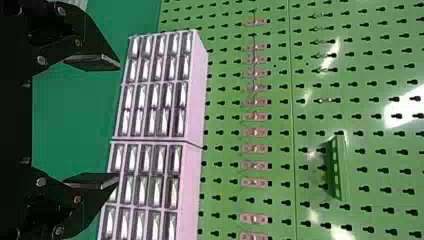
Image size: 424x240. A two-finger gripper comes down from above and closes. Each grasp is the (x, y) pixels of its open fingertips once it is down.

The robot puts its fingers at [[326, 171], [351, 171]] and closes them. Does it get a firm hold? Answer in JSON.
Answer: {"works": true}

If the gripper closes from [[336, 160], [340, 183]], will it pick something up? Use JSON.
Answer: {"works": false, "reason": "too_narrow"}

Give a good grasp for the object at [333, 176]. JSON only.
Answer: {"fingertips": [[326, 167], [351, 169]]}

